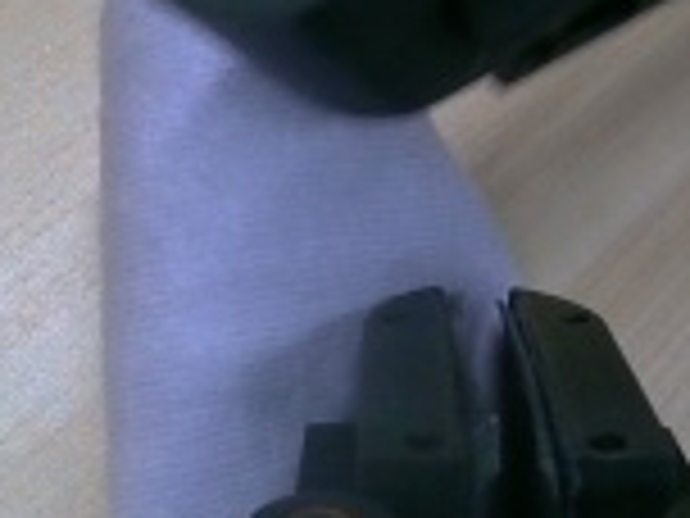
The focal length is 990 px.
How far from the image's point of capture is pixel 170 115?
0.09 meters

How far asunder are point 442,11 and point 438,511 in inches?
1.40

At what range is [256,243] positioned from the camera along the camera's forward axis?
3.43 inches

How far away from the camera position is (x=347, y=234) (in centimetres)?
8.9

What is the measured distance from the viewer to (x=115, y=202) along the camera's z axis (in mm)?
89

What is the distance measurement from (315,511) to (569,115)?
0.308 ft

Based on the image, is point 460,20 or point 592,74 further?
point 592,74

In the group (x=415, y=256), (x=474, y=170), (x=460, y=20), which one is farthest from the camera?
(x=474, y=170)

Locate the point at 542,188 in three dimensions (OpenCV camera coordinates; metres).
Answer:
(0.028, -0.010, 0.141)

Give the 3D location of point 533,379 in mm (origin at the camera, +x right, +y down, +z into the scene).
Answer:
(16, 10, 85)

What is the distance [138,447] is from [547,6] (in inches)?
2.01

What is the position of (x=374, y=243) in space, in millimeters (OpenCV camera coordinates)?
(3, -1, 90)

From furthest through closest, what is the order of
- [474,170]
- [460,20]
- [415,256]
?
[474,170], [415,256], [460,20]

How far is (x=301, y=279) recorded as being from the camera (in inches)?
3.46

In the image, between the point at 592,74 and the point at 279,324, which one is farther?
the point at 592,74

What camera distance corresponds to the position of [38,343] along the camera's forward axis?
11.9 cm

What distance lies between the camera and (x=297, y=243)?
3.45 inches

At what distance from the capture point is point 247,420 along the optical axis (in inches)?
3.46

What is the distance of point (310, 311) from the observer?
0.09 meters

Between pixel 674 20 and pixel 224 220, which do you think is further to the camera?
pixel 674 20

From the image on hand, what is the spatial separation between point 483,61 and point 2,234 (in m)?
0.07

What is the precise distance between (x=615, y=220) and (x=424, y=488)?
0.273ft
